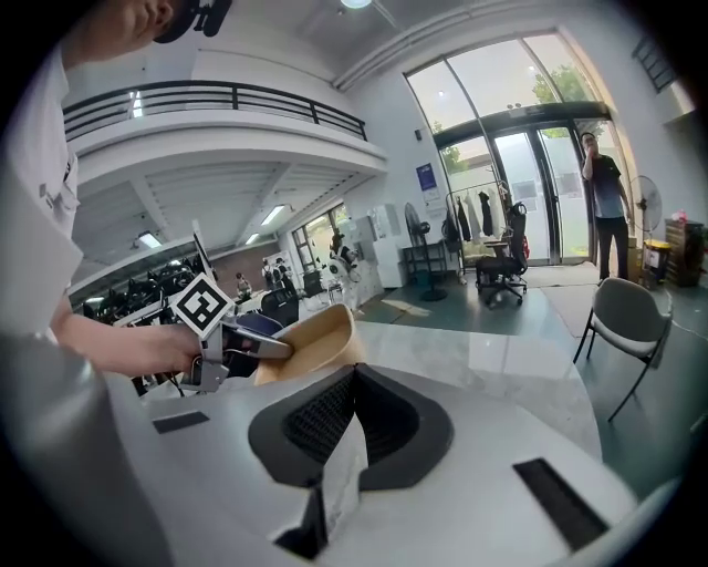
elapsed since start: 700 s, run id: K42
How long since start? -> 700 s
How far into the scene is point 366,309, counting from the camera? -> 3.00 m from the camera.
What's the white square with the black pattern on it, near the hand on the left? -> It's a fiducial marker, like an AR tag, mounted on a handheld device.
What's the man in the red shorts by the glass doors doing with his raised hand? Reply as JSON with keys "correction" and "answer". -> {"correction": "He's wearing long dark trousers, not red shorts", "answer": "He's holding it up to his face"}
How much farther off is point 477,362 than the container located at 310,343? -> About 0.07 m further away.
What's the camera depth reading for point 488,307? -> Somewhere near 1.73 m.
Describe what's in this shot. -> A fisheye view over a gripper's dark jaws shows a person at a pale table using a device with a marker tag next to a tan container, in a bright hall with a balcony, chairs, fans and a man standing by glass doors.
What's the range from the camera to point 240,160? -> Depth: 1.42 m.
